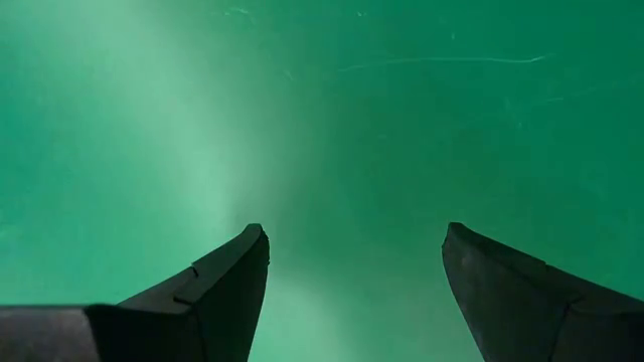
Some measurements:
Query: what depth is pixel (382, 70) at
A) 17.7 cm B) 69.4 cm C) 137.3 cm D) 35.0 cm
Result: A)
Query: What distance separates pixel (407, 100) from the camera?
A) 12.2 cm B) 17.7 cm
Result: B)
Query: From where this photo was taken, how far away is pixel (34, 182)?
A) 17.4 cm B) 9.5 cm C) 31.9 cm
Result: A)
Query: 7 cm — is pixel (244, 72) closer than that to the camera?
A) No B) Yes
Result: A)
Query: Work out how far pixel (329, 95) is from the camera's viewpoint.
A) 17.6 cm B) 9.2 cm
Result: A)
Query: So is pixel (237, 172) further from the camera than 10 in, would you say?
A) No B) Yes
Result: A)
